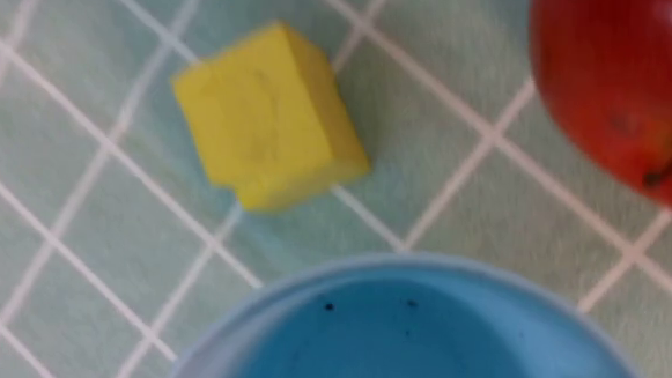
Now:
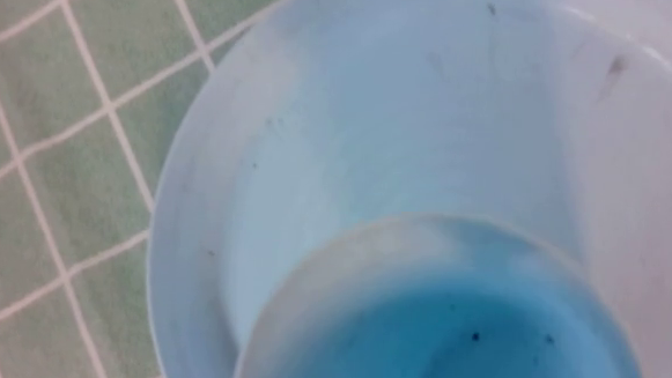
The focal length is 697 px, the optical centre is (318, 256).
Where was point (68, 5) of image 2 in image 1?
out of view
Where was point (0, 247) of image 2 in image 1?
out of view
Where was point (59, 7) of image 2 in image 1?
out of view
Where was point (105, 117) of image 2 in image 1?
out of view
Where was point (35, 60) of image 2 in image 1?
out of view
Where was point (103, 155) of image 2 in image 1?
out of view
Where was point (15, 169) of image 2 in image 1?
out of view
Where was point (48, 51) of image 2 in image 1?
out of view
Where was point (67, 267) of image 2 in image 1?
out of view
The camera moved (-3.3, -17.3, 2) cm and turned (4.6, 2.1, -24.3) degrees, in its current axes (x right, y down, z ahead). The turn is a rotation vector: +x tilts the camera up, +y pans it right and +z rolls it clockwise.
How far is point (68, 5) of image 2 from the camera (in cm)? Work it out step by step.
In image 1: out of view, so can't triangulate
Depth ≈ 27.2 cm
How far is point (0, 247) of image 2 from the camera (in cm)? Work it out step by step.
In image 1: out of view, so can't triangulate
Depth ≈ 27.4 cm
